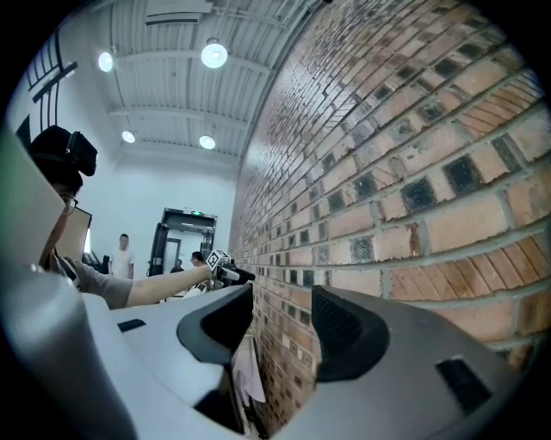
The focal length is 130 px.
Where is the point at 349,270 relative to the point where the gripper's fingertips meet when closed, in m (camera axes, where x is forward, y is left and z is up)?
(0.121, -0.150, -0.044)

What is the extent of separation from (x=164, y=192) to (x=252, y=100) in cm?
451.5

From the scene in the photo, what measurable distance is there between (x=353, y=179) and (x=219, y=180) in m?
5.637

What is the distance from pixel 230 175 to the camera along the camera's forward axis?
5.260m

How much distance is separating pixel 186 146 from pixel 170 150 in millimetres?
715

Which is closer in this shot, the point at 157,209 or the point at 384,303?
the point at 384,303

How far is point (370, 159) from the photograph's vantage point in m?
0.212

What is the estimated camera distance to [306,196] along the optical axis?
412mm

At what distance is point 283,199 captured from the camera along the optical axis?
568 millimetres

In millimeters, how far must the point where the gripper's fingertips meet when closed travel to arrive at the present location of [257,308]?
739

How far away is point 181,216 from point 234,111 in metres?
4.201

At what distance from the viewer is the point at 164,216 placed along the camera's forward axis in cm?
389.2

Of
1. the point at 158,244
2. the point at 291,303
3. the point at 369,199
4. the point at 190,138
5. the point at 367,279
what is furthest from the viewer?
the point at 190,138

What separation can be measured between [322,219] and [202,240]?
503.1 centimetres

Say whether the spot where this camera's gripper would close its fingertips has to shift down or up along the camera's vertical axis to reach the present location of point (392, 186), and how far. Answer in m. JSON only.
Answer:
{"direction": "up", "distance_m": 0.112}

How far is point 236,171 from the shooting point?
5405 millimetres

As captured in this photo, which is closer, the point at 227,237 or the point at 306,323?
the point at 306,323

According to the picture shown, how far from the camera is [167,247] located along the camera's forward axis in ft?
12.670

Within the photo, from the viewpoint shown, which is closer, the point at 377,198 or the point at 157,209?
the point at 377,198

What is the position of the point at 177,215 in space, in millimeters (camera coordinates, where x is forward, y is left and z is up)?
(4164, 3693, 213)

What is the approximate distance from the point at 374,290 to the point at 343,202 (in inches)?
7.28

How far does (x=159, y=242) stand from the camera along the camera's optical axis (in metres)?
3.644

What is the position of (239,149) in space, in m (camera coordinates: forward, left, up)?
(5.059, 1.597, 3.093)

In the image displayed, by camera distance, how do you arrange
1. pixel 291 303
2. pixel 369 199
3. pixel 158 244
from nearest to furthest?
pixel 369 199 < pixel 291 303 < pixel 158 244

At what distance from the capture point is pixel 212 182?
4863 millimetres

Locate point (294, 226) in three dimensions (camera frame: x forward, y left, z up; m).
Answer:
(0.456, -0.060, -0.020)

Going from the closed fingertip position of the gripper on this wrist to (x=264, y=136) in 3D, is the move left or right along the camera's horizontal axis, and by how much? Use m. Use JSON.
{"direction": "left", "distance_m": 0.130}
